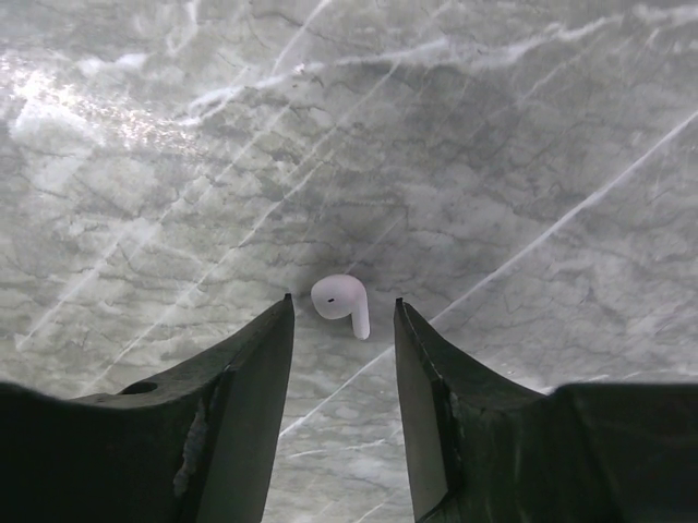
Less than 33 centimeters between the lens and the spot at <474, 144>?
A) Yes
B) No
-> A)
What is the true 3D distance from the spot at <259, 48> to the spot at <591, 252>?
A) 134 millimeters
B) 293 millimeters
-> A)
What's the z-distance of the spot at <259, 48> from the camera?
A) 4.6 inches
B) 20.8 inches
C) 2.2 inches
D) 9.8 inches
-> A)
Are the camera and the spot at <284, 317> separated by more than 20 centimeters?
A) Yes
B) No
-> B)
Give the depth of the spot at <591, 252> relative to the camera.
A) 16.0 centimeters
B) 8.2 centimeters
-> A)
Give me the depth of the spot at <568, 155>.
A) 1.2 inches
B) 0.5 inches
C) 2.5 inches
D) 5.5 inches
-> D)
